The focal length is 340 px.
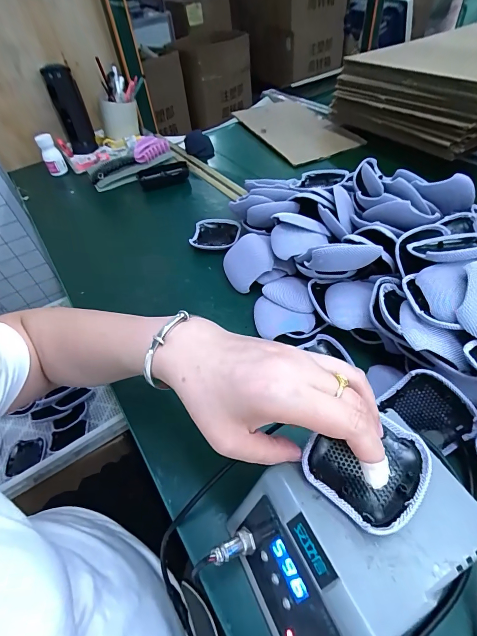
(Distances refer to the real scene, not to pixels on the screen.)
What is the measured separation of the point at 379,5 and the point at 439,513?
4.799 feet

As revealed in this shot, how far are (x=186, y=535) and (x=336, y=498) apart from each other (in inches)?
6.29

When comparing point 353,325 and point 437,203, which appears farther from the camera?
point 437,203

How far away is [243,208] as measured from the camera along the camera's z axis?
0.52 metres

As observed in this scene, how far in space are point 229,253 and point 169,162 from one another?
0.37 meters

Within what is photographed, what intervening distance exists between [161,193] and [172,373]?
599 millimetres

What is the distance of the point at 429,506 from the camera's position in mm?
234

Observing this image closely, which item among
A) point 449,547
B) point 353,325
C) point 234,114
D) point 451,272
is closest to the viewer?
point 449,547

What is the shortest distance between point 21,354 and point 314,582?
0.953ft

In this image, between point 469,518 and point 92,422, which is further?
point 92,422

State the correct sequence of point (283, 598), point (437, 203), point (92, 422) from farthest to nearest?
point (92, 422), point (437, 203), point (283, 598)

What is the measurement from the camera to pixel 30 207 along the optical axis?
0.85 meters

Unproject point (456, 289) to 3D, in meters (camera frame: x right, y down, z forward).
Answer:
(0.205, -0.027, 0.318)

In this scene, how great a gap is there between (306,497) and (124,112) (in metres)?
0.91

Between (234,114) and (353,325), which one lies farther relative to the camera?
(234,114)

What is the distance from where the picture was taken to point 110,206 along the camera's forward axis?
0.77 metres

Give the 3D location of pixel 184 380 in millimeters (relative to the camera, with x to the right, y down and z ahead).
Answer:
(-36, 42, 227)

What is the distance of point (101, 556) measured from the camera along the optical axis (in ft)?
1.15

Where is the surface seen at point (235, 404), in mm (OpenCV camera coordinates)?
(-2, 53, 208)

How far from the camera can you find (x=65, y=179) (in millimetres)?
802

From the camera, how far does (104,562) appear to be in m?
0.34

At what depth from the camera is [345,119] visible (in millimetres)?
836

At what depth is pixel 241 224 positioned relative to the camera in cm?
59.1
